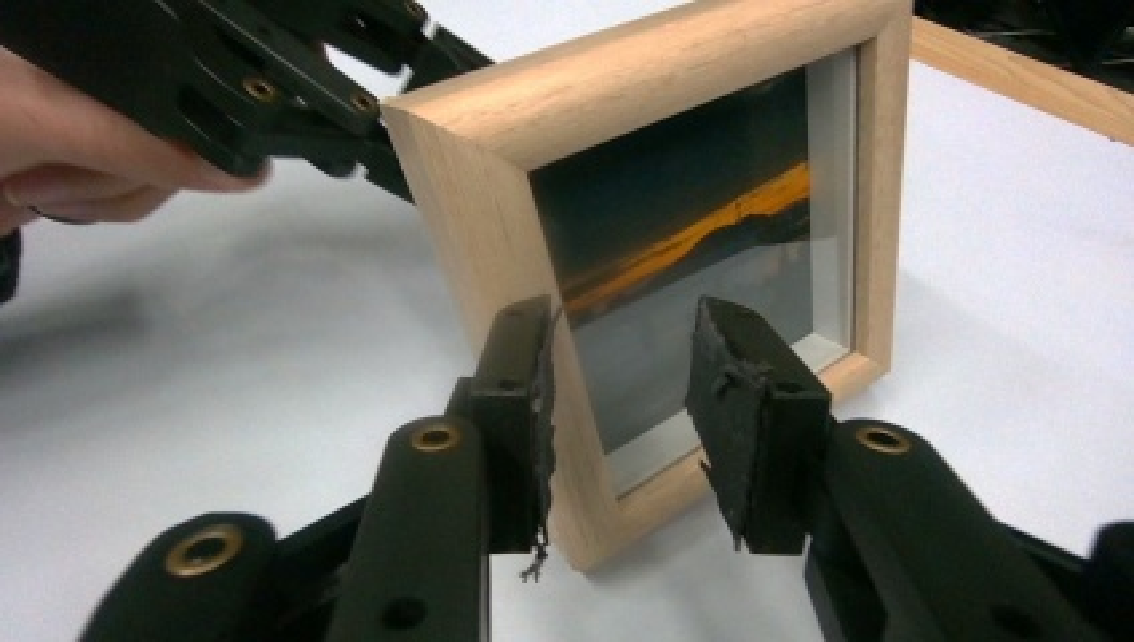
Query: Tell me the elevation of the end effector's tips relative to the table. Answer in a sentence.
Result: I'd estimate 3.1 inches.
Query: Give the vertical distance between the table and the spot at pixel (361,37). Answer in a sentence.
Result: It's 3.7 inches up.
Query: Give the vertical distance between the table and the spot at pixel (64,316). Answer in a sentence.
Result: It's 0.0 inches up.
